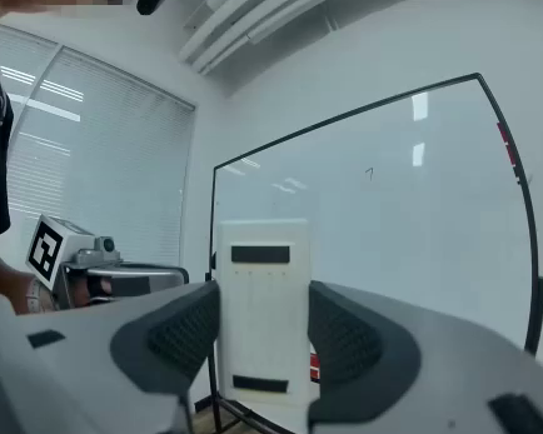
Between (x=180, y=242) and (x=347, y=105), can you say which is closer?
(x=347, y=105)

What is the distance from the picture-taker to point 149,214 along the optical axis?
1.097 meters

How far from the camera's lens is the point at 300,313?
3.83 inches

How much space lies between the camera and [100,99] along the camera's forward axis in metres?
0.809

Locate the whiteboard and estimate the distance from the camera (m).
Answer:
(397, 208), 0.487 m

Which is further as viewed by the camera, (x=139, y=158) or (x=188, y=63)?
(x=188, y=63)

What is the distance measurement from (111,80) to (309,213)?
60.52 inches

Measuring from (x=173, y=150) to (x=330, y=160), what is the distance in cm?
113.6

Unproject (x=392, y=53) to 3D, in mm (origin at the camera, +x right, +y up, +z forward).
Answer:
(697, 882, 719)

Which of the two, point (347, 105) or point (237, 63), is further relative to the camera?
point (237, 63)

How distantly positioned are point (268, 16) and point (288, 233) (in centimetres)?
165.2

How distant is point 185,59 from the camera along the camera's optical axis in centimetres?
121.3

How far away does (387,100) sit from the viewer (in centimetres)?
50.1

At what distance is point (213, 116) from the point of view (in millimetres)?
1473

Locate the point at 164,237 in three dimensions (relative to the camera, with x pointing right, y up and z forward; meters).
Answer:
(-0.712, -0.149, 1.166)

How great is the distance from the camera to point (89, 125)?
30.98 inches

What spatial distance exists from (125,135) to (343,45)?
156.7 cm

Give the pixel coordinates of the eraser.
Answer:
[264,292]

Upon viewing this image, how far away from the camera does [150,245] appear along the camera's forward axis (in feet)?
3.592
